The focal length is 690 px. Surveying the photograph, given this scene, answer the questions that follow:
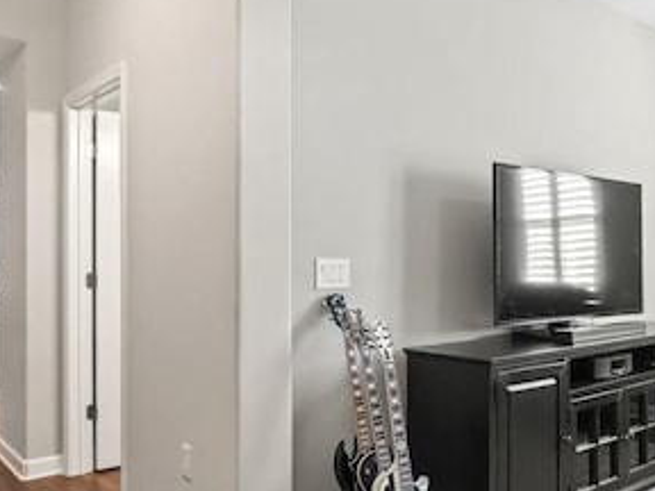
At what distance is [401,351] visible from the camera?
3.16m

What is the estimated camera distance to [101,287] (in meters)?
3.96

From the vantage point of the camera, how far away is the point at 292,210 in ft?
9.17

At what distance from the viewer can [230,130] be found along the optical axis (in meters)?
2.43

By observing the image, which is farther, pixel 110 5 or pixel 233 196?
pixel 110 5

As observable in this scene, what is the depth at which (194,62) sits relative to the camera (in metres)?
2.65

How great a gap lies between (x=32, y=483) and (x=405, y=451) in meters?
2.30

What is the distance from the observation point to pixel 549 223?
11.2 feet

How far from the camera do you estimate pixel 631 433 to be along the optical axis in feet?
11.3

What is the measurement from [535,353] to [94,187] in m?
2.59

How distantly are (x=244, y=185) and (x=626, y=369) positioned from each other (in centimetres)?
221

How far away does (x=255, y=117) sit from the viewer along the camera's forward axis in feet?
7.98

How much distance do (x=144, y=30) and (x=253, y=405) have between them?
171 centimetres

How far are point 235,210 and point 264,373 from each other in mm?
595

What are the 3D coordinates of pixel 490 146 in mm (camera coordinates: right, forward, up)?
(845, 3586, 517)

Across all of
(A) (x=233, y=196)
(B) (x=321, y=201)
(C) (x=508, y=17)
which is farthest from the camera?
(C) (x=508, y=17)

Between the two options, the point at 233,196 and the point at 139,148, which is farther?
the point at 139,148

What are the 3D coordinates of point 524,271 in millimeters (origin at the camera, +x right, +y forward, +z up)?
(937, 3295, -123)

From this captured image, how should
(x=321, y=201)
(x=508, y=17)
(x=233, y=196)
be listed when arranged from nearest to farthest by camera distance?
(x=233, y=196) → (x=321, y=201) → (x=508, y=17)

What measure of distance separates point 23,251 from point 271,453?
7.12ft

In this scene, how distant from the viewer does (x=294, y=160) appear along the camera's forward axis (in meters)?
2.84

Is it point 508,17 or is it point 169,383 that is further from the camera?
point 508,17

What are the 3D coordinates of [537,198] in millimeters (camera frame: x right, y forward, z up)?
(1022, 3355, 229)
